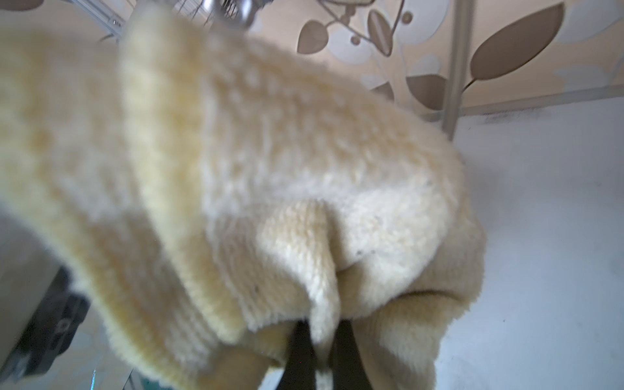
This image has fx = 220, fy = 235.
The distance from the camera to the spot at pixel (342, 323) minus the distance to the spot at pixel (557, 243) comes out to -0.175 meters.
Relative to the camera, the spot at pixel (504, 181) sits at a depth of 0.313 meters.
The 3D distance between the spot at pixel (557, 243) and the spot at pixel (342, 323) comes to 0.326 meters.
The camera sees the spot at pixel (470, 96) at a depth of 0.389 meters.
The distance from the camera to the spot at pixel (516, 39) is 0.304 meters.
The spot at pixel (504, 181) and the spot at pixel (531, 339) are 0.183 meters apart.
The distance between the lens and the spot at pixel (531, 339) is 0.237 meters.
